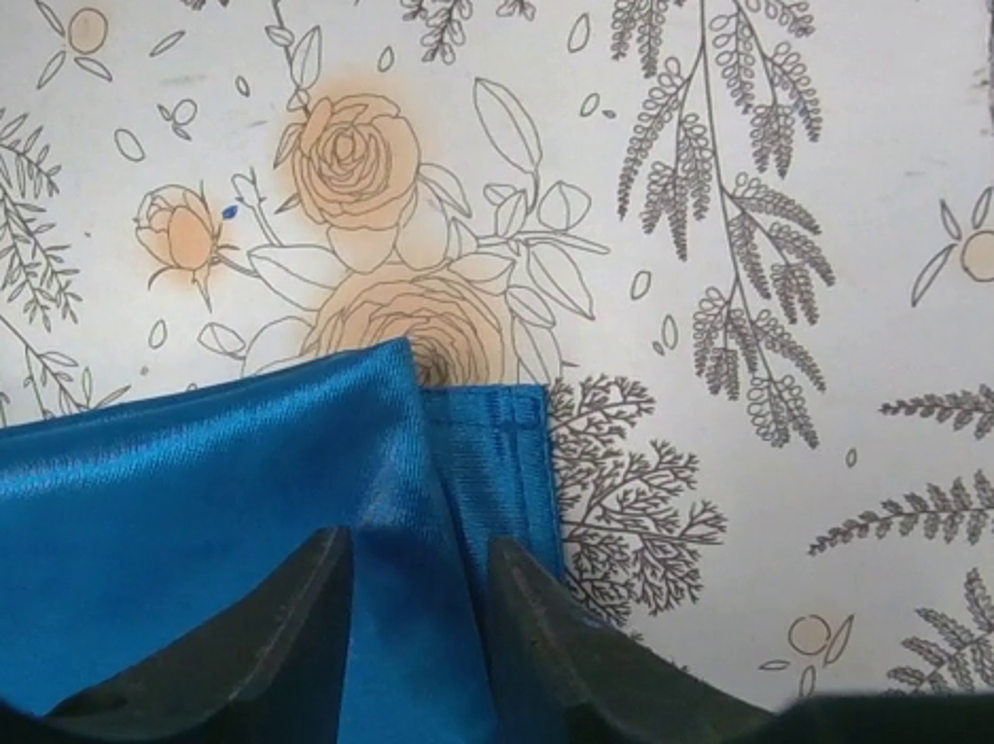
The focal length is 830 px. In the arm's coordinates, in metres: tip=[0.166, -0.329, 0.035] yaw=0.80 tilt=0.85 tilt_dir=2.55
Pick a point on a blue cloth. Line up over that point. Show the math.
Blue cloth: at (24, 560)
Spot straight below the gripper: (421, 547)
Offset right in the image ~ -0.079 m
Offset up in the image ~ -0.004 m
Image right, in the arm's axes = (cos(yaw), sin(yaw)) = (cos(0.80), sin(0.80)) = (0.697, 0.717)
Image up, in the arm's axes = (-sin(yaw), cos(yaw)) = (-0.717, 0.697)
Move = offset right * image right + offset up * image up = -0.079 * (0.697, 0.717) + (-0.004) * (-0.717, 0.697) = (-0.052, -0.059) m
Target = tip + move = (0.166, -0.329) + (-0.052, -0.059) = (0.114, -0.388) m
Length of the move = sqrt((-0.052)**2 + (-0.059)**2) = 0.079 m
Already lined up (within 0.02 m)? 0.079 >= 0.02, so no
